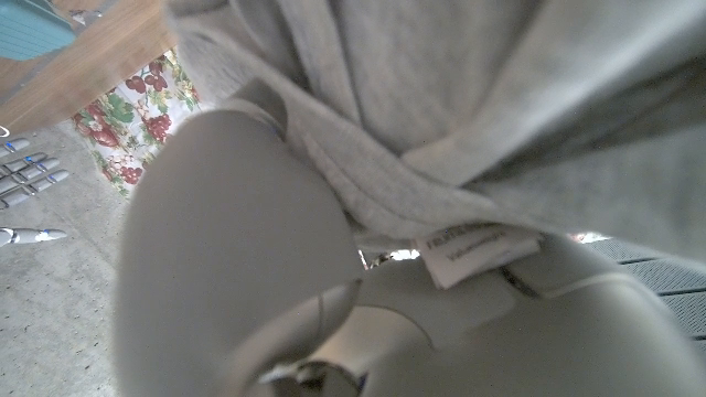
Tell me the distance between the camera and the surface at x=81, y=51. -> 40.2 cm.
How far is it from the surface at x=159, y=20 over to the surface at x=92, y=116? -> 43.6 cm.
depth of the surface at x=159, y=20 -> 43.4 cm.
